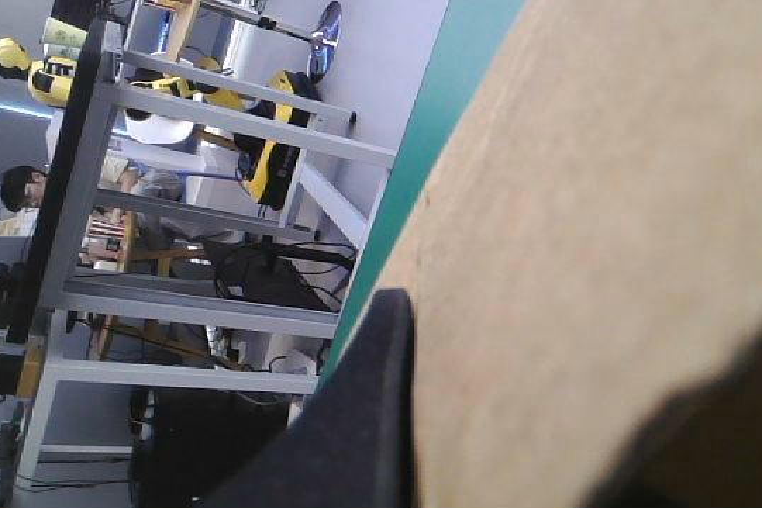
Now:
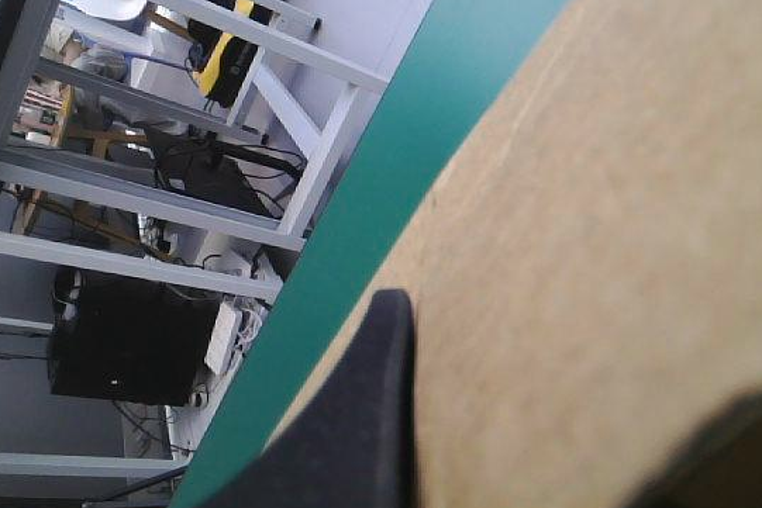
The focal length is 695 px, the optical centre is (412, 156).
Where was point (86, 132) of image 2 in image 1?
[150, 254]
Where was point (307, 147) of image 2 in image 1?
[356, 236]
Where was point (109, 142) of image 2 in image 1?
[172, 260]
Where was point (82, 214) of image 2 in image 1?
[152, 333]
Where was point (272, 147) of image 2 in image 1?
[324, 241]
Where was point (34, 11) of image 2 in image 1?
[89, 148]
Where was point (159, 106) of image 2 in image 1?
[216, 218]
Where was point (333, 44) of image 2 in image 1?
[368, 134]
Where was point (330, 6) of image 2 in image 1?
[362, 99]
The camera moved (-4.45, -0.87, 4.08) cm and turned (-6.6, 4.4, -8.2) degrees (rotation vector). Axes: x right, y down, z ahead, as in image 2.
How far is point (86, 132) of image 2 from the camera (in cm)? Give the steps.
In image 1: (150, 254)
Lens distortion: small
Corrected for the turn = (150, 254) rotated by (6.6, -4.4, 8.2) degrees = (83, 132)
Parallax in x = 83 - 86 = -3 px, too small to triangulate
Depth by eye ~ 328.9 cm
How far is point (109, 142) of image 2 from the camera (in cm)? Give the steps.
In image 1: (172, 260)
Lens distortion: small
Corrected for the turn = (172, 260) rotated by (6.6, -4.4, 8.2) degrees = (106, 142)
Parallax in x = 106 - 109 = -3 px, too small to triangulate
Depth by eye ~ 332.7 cm
